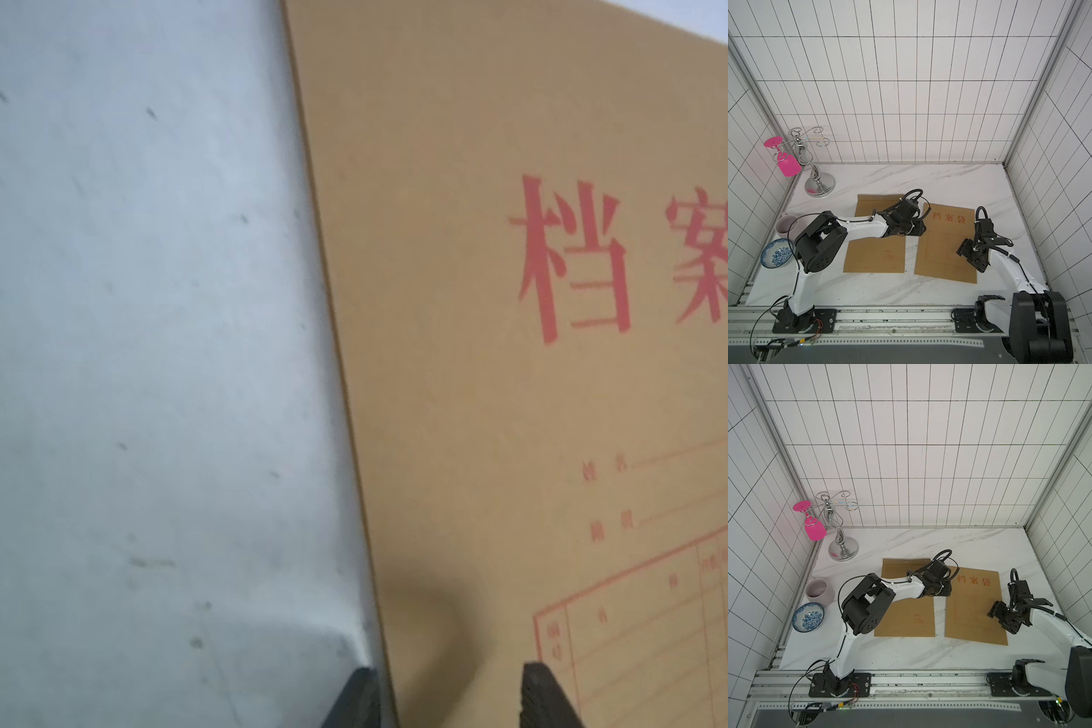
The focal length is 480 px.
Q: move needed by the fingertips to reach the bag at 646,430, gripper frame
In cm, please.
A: Move 6.0 cm to the right, 2.4 cm up and 5.5 cm forward.
